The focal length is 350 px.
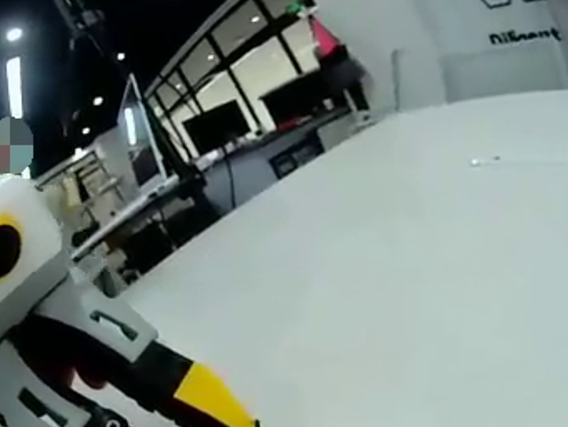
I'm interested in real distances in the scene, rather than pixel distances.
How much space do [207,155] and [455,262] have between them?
243.8 cm

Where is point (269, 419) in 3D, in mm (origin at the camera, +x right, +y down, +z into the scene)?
(-7, 110, 167)

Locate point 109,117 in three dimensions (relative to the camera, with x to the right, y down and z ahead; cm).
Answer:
(-225.0, -138.8, 418.8)

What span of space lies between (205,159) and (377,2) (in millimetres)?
1626

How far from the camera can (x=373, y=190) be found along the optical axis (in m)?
0.456

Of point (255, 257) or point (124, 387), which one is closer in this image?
point (124, 387)

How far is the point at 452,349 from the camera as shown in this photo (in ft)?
0.534

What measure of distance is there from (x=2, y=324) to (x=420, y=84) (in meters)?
1.865

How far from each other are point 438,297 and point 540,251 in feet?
0.291

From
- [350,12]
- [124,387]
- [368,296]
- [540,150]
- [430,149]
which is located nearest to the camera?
[124,387]

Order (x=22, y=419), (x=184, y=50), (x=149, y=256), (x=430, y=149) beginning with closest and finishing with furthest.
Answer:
(x=22, y=419) → (x=430, y=149) → (x=149, y=256) → (x=184, y=50)

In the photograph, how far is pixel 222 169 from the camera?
2.194 metres

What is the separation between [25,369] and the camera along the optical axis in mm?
105

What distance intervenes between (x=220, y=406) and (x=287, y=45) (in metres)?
3.632

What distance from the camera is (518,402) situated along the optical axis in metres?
0.114

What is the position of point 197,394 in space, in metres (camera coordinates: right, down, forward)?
(-0.035, 0.073, 0.127)

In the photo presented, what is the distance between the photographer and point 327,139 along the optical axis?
7.467 ft

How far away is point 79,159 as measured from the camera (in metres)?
4.059

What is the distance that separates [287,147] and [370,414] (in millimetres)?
2073

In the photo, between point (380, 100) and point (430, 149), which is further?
point (380, 100)

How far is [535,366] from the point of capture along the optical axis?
12.6 centimetres

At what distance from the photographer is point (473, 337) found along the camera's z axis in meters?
0.163

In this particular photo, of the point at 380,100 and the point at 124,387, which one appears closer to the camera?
the point at 124,387
